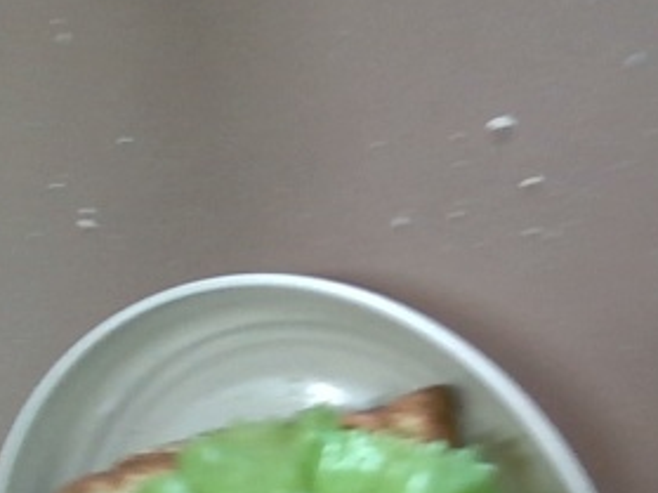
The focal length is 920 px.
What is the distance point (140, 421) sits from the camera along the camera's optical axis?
0.931 ft

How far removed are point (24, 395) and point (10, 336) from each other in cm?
2.0

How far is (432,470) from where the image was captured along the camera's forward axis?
0.735ft

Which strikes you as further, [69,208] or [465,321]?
[69,208]

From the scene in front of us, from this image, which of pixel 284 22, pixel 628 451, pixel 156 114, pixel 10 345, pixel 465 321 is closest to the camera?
pixel 628 451

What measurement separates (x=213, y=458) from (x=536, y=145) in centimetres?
11.9

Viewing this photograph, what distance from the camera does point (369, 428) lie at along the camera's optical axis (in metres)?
0.24

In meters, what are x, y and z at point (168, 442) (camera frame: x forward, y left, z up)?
(0.281, 0.047, -0.059)

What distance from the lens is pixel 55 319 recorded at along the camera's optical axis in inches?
12.40

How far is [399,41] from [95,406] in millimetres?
140

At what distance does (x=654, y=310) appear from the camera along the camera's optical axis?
0.743 ft

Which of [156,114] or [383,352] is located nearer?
[383,352]

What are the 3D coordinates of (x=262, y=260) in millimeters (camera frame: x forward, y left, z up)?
(279, 19, -4)

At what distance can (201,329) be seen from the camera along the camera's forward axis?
0.877 feet

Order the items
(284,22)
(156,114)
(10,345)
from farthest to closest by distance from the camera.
(10,345)
(156,114)
(284,22)

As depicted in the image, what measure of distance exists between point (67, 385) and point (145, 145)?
0.08m

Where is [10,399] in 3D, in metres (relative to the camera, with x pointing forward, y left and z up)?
(0.324, 0.105, -0.052)

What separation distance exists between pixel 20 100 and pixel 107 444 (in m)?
0.12

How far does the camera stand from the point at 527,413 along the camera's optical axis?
22.2 cm

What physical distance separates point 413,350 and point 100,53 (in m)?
0.14

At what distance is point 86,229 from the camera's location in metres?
0.31

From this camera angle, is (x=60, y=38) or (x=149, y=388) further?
(x=60, y=38)

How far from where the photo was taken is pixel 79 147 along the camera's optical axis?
1.015 feet
